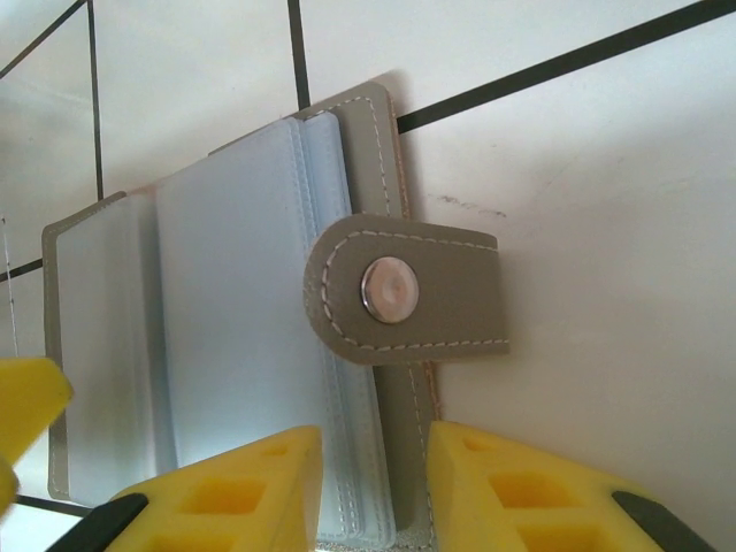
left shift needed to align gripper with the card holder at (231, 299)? Yep.
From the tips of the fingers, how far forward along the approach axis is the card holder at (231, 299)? 3.3 cm.
